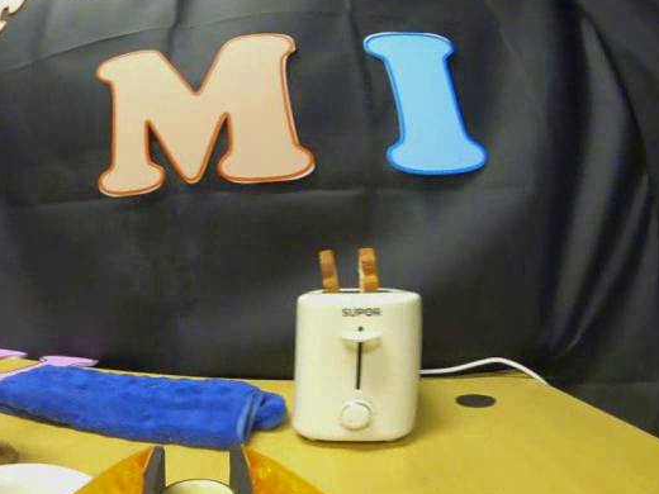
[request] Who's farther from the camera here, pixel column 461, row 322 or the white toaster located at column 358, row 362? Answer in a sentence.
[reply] That's pixel column 461, row 322.
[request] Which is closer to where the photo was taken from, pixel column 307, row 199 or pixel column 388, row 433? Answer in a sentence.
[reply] The nearer one is pixel column 388, row 433.
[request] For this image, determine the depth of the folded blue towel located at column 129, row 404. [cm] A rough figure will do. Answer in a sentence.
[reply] The camera is 39 cm from the folded blue towel located at column 129, row 404.
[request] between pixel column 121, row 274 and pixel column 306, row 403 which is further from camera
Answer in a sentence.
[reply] Pixel column 121, row 274 is deeper.
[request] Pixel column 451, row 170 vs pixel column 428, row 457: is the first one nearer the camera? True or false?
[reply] false
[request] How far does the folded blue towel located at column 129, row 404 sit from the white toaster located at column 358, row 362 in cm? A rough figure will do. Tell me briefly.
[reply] About 27 cm.
